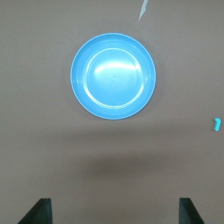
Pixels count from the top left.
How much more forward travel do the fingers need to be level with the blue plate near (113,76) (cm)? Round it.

Around 37 cm to go.

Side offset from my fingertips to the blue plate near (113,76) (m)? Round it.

Something like 0.03 m left.

